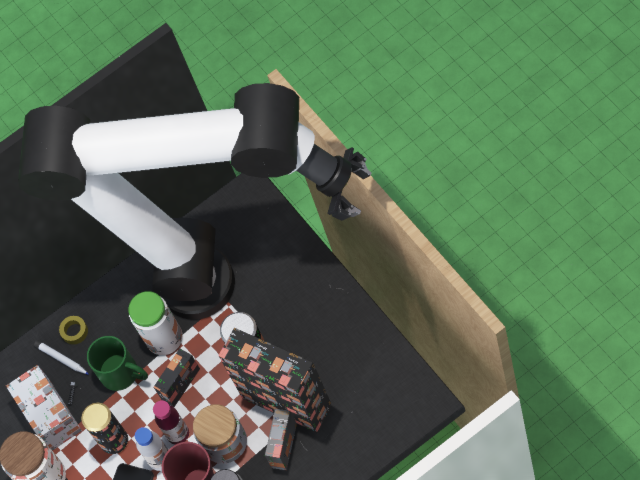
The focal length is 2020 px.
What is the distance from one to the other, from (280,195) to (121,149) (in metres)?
0.619

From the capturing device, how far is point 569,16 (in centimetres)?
479.1

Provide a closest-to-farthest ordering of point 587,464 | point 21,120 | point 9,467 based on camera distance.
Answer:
point 9,467 < point 587,464 < point 21,120

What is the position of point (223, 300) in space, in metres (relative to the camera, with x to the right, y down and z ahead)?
(-0.177, 0.111, 3.697)

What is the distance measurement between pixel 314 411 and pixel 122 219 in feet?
1.576

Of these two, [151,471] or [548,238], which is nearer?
[151,471]

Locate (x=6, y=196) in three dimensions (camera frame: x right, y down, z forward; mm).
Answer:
(-590, -82, 3795)

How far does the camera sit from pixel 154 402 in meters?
3.661

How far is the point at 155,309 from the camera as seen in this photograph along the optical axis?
357.2 cm

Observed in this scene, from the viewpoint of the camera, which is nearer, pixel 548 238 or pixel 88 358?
pixel 88 358

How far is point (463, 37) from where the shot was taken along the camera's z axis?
481.3 centimetres

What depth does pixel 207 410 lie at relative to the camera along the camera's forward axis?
3.533 metres

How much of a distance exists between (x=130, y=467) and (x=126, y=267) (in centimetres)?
39.8

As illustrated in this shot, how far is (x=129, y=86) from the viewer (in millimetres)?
3784

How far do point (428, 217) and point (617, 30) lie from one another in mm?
645

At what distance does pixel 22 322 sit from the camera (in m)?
4.174

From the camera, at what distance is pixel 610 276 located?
14.762 feet
